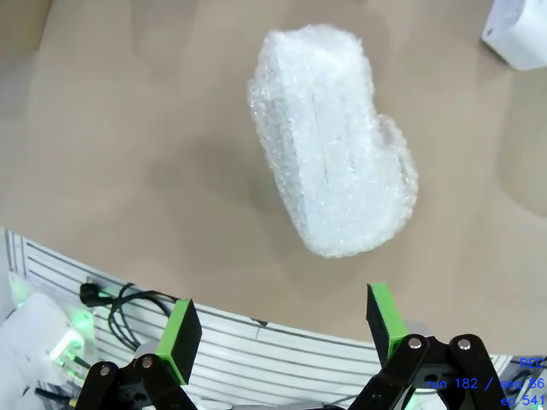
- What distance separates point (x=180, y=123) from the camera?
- 25.2 cm
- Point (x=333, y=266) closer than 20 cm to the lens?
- no
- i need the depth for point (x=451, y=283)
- 27.7 cm
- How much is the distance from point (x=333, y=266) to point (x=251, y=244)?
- 7.7 cm
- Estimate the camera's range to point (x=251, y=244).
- 27.7 cm
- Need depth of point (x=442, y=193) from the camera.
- 25.5 cm
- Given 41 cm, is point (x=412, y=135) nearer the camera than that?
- yes
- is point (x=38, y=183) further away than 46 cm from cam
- no
